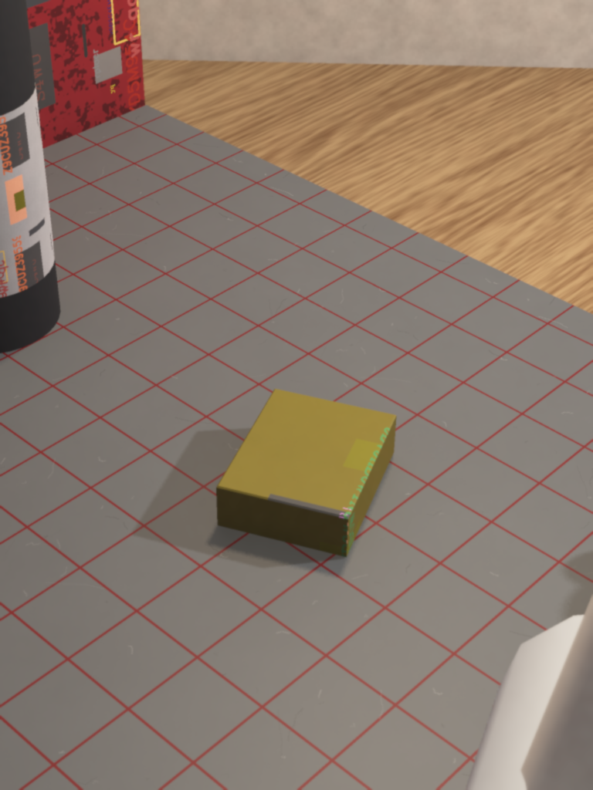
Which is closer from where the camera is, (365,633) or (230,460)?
(365,633)

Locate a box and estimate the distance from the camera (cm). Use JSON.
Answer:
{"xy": [306, 472], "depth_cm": 73.1}

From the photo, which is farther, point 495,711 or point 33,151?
point 33,151

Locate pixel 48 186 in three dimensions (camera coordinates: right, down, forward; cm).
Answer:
(-18.2, -15.3, 102.5)

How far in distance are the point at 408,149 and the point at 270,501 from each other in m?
2.226

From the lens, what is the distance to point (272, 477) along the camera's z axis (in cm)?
72.7

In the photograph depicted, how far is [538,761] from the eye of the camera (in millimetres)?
388

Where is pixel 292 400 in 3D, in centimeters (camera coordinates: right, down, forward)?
(-0.2, 0.3, 77.9)

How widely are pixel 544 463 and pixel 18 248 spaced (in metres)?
0.330

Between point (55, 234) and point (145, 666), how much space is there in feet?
1.322

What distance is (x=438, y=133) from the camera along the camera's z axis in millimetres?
2913

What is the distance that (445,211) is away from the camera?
2659 millimetres

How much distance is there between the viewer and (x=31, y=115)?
31.32 inches

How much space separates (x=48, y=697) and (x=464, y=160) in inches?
90.79

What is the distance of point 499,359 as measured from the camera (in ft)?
2.822

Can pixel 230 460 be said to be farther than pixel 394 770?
Yes

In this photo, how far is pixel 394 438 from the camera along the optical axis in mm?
781

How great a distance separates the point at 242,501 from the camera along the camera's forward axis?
0.722 m
